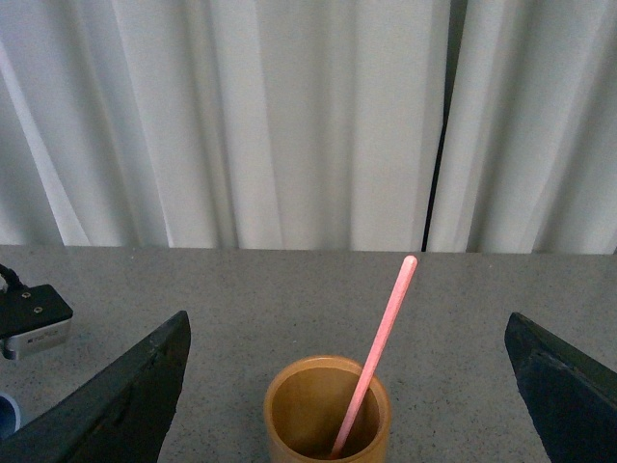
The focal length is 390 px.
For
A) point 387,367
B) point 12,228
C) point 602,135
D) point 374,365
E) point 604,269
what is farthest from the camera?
point 12,228

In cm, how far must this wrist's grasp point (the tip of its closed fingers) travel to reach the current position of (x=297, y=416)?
22.9

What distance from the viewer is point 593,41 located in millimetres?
467

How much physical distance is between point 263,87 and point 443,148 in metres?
0.281

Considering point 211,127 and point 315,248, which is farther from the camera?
point 315,248

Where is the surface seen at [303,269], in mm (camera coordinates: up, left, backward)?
(-53, 9, -619)

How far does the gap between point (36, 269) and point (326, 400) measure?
1.893 ft

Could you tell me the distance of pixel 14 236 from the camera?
2.302 ft

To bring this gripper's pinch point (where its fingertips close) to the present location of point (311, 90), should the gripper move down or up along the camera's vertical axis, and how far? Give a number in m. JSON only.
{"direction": "up", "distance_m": 0.227}

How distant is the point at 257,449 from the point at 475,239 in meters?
0.507

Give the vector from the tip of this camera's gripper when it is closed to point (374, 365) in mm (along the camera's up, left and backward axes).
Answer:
(-66, -37, -163)

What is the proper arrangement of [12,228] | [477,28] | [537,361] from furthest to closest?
[12,228] > [477,28] > [537,361]

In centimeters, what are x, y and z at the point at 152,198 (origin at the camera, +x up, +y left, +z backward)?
(6.5, 26.5, -65.1)

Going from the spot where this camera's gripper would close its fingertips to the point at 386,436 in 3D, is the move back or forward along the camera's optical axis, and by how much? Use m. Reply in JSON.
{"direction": "forward", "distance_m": 0.138}

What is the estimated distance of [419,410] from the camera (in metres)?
0.386

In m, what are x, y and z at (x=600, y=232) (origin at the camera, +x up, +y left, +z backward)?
(0.006, -0.480, -0.626)

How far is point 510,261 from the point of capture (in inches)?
24.97

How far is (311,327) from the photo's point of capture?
19.59 inches

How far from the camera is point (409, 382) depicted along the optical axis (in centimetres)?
41.7

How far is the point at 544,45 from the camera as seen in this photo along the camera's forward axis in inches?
19.58

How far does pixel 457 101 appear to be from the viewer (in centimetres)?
53.2

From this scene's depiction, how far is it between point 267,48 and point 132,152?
0.971ft

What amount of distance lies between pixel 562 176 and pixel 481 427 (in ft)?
1.428

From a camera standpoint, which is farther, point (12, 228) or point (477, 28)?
point (12, 228)

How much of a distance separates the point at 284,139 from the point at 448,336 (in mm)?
351

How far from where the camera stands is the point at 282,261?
2.105 feet
